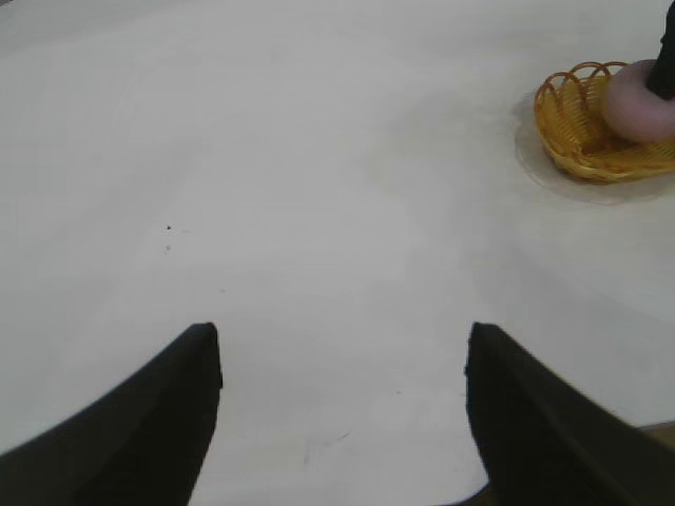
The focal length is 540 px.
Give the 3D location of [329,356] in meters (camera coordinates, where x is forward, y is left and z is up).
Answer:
(0.368, 0.010, -0.079)

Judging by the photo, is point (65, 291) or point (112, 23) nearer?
point (65, 291)

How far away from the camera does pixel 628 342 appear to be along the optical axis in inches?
14.90

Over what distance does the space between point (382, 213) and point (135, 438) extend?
0.371 metres

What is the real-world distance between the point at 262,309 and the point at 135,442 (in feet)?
1.024

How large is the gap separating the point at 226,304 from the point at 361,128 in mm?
208

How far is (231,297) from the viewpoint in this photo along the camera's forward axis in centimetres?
39.2

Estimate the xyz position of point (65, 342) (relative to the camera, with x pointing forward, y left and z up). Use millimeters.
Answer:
(370, 188, -69)

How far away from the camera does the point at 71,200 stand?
1.444 ft

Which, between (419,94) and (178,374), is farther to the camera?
(419,94)

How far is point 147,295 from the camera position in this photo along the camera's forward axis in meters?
0.391

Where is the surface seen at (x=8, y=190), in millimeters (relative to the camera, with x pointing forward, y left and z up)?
(446, 272, 40)

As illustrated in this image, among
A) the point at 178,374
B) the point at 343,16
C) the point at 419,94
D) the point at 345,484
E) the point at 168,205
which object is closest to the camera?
the point at 178,374

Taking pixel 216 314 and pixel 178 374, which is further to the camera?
pixel 216 314

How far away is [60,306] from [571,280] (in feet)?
1.209

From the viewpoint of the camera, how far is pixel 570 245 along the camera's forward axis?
42.5 centimetres

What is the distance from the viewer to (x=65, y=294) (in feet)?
1.282

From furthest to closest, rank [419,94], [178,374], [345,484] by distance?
[419,94] → [345,484] → [178,374]

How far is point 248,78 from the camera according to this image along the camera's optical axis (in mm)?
532

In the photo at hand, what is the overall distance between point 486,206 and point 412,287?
0.102 meters

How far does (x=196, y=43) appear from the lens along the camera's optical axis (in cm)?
56.3

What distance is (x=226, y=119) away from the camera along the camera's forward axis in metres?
0.499

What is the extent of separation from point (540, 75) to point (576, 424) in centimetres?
52.6
